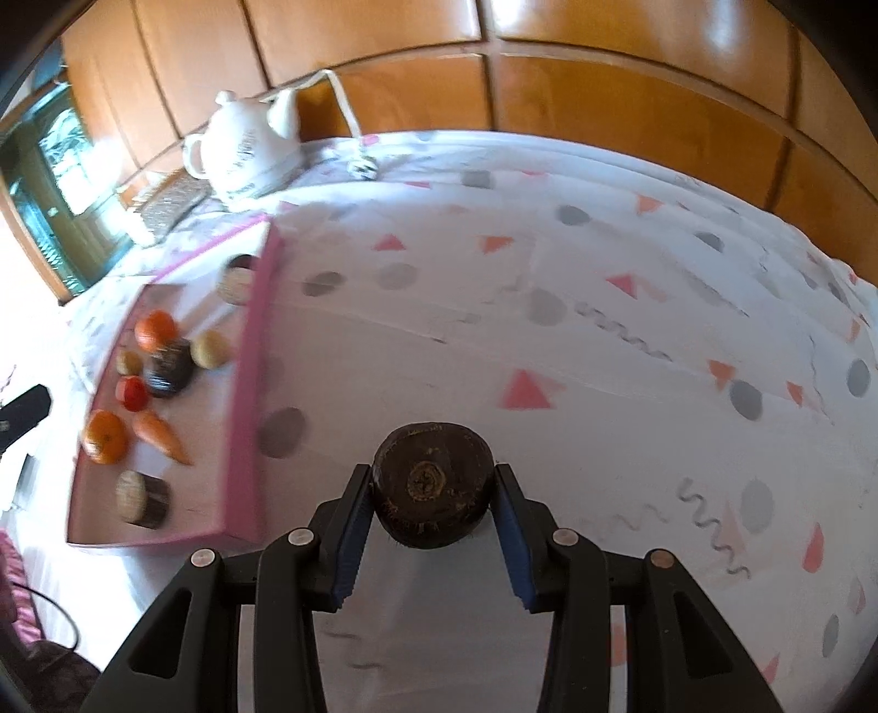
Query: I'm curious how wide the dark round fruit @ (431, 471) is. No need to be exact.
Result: 0.04 metres
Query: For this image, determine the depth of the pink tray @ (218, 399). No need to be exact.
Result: 0.18 metres
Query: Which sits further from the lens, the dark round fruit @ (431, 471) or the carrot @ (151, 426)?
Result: the carrot
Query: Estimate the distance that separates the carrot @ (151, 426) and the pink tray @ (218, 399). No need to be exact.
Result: 0.05 metres
